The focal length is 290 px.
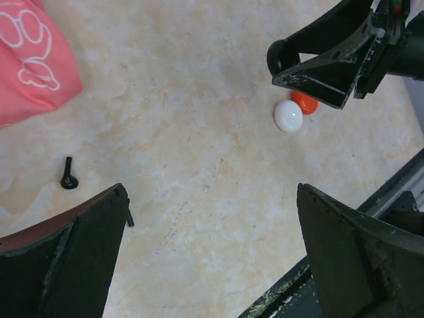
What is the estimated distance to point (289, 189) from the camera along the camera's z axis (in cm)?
43.6

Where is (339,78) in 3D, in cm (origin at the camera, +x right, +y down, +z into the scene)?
(12.4, -7.8, 27.7)

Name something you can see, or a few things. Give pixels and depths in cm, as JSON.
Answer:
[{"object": "tiny black stemmed earbud", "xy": [66, 179], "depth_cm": 27.5}]

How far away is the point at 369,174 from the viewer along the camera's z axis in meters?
0.546

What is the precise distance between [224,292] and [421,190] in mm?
531

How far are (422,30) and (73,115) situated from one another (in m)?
0.333

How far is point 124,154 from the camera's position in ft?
1.041

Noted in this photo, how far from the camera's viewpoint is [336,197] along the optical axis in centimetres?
48.9

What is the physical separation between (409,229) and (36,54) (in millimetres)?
588

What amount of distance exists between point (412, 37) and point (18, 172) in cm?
37.2

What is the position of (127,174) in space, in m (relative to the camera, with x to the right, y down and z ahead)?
(-0.093, 0.017, 0.317)

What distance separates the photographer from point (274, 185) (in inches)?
16.59

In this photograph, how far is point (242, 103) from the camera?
0.411 meters

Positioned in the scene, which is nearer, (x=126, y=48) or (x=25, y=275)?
(x=25, y=275)

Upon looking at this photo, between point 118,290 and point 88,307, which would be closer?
point 88,307

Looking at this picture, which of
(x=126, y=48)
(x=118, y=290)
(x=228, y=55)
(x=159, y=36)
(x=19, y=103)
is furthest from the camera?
(x=228, y=55)

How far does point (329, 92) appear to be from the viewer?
0.973 ft

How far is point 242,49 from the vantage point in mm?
426
